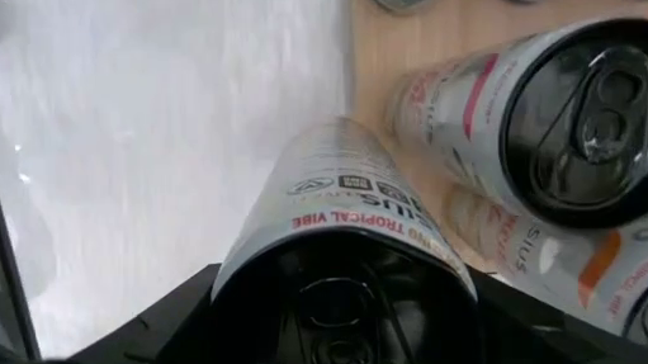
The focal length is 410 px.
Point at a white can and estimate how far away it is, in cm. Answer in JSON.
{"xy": [534, 119], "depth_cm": 10.9}
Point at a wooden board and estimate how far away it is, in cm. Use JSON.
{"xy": [469, 22], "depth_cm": 23.6}
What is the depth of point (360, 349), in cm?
8.6
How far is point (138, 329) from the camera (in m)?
0.070
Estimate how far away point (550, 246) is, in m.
0.159
